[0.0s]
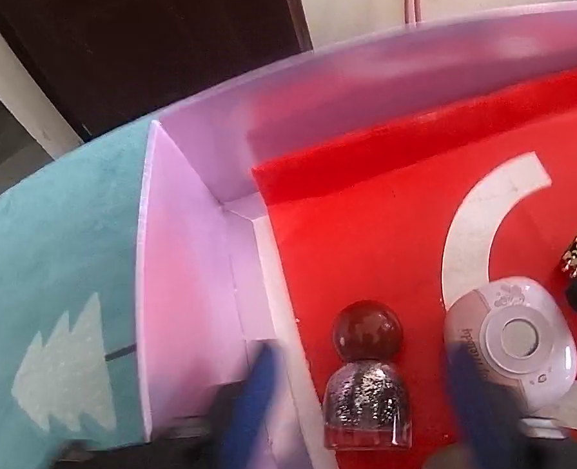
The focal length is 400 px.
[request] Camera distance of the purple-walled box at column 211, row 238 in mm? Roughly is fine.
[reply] 174 mm
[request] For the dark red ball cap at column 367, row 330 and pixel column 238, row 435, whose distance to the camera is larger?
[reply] the dark red ball cap at column 367, row 330
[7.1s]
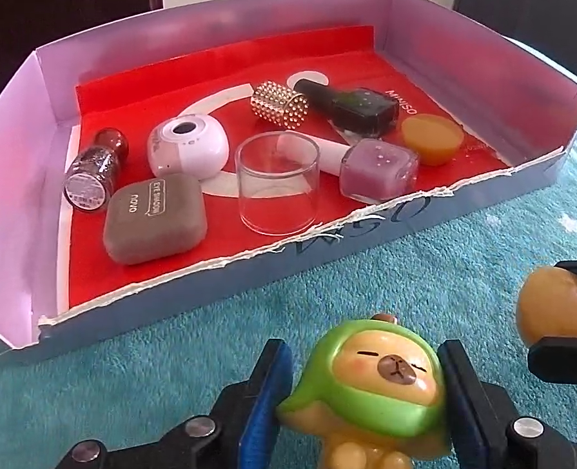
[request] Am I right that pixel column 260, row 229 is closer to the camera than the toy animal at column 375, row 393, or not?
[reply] nope
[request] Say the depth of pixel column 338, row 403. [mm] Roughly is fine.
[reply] 84 mm
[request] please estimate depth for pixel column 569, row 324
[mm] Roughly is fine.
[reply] 105 mm
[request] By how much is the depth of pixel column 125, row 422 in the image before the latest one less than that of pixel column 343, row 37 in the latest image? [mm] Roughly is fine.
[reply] 143 mm
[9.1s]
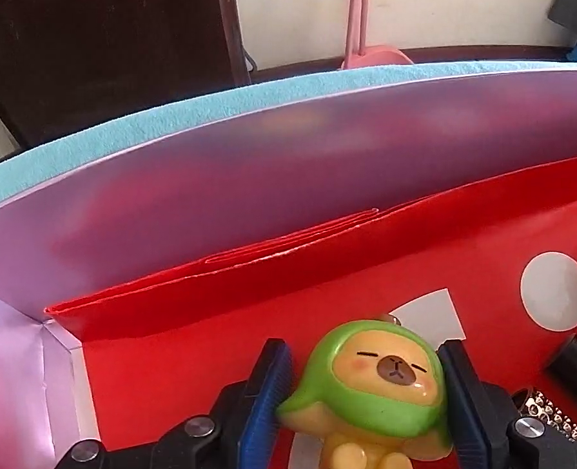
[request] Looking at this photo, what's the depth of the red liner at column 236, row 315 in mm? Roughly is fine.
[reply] 130 mm
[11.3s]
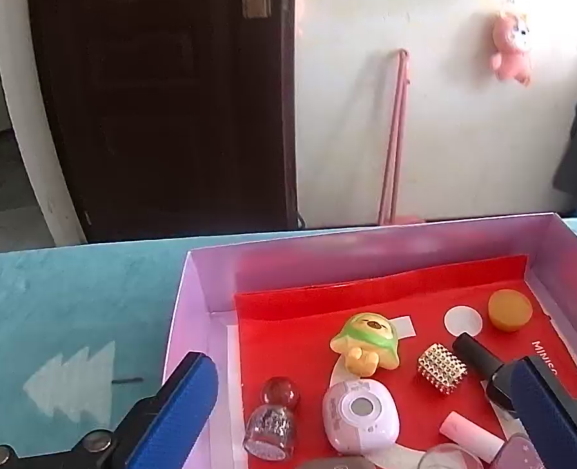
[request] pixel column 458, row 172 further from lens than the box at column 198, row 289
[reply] yep
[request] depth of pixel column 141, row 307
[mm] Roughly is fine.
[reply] 327 mm
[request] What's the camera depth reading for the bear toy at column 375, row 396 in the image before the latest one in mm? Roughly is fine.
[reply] 82 mm
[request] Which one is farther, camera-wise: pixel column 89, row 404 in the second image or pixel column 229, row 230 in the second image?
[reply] pixel column 229, row 230 in the second image
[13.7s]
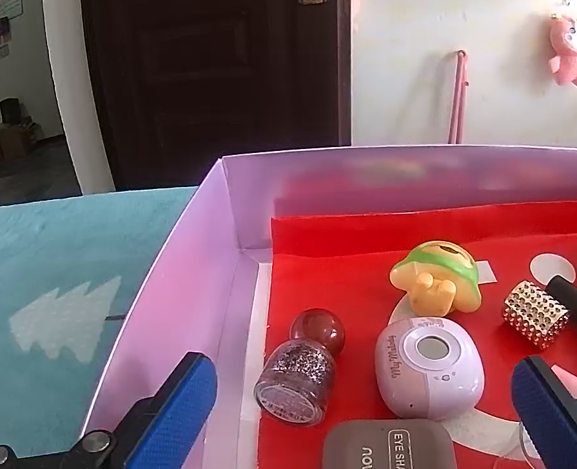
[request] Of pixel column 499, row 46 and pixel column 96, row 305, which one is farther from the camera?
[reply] pixel column 499, row 46
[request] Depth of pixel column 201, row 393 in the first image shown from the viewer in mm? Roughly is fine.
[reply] 118 mm
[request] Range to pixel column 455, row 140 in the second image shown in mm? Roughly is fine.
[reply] 204 mm
